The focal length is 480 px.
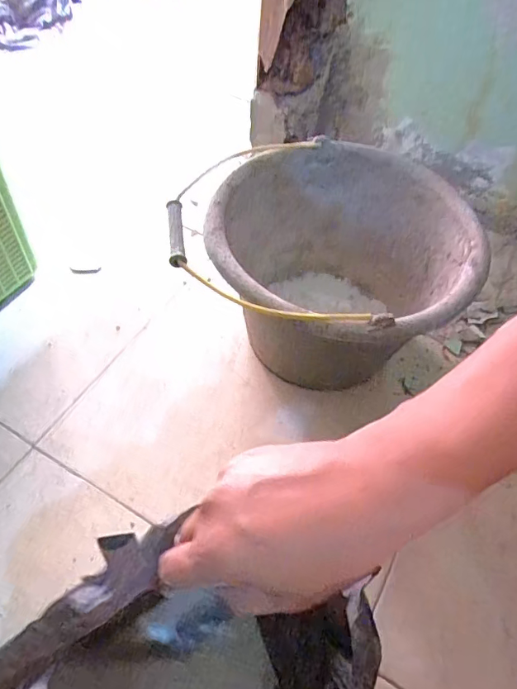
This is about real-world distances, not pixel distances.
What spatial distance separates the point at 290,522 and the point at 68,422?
42.8 centimetres

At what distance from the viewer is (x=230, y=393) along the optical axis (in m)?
0.60

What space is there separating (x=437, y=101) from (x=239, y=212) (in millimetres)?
584

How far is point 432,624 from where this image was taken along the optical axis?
465mm

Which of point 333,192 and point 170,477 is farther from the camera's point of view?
point 333,192

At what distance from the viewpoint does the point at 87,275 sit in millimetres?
716

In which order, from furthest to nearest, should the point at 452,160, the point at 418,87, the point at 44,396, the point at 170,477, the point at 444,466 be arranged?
the point at 418,87
the point at 452,160
the point at 44,396
the point at 170,477
the point at 444,466

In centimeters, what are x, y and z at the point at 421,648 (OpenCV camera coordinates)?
(15.3, 28.6, 45.0)

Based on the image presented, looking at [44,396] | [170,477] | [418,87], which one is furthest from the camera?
[418,87]

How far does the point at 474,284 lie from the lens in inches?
18.05

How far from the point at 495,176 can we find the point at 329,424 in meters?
0.51

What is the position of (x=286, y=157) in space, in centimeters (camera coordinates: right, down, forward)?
(3.3, -22.2, 56.9)

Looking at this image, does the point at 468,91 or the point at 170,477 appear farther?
the point at 468,91

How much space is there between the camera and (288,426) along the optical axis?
57.7 cm

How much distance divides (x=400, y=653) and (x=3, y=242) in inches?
25.63

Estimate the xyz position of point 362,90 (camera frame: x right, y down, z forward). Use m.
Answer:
(0.172, -0.421, 0.794)

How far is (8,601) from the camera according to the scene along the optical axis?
1.494 feet

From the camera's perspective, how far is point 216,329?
661mm

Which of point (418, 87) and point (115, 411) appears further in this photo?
point (418, 87)

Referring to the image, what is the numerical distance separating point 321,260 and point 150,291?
25.1cm

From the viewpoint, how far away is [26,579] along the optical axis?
466 millimetres

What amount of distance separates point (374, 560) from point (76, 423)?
44.5 cm

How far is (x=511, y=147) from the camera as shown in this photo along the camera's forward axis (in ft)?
2.37
